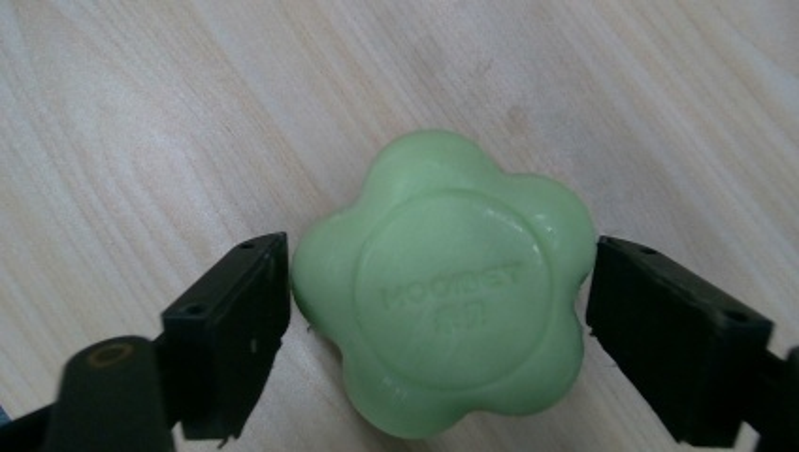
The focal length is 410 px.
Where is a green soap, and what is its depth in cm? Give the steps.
Pixel: (440, 270)
Edge pixels: (353, 401), (556, 183)
Apparent size = √((556 - 353)² + (401 - 183)²) = 298 px
Actual size ≈ 6.1 cm
Distance = focal length × actual size / apparent size = 410 × 6.1 / 298 = 8.4 cm
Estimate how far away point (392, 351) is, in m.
0.079
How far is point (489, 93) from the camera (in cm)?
11.5
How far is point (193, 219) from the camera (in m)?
0.113
